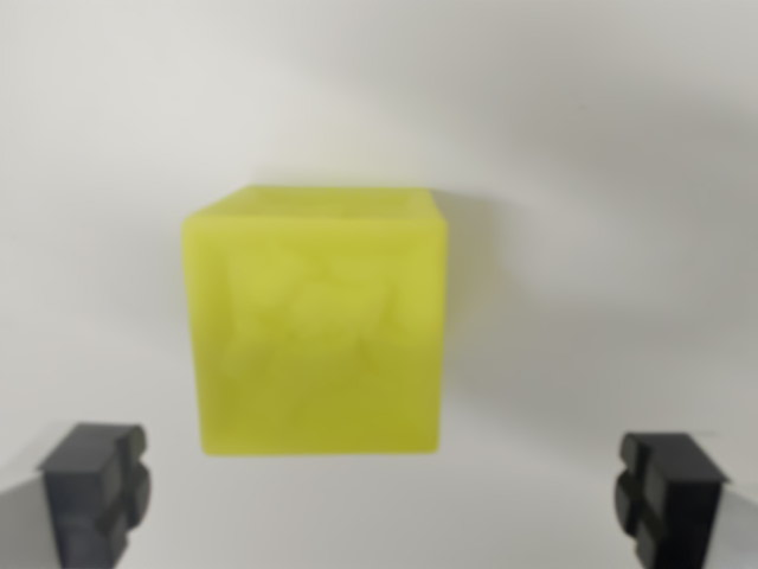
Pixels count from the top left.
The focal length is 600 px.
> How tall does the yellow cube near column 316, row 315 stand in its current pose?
Around 5.3 centimeters.
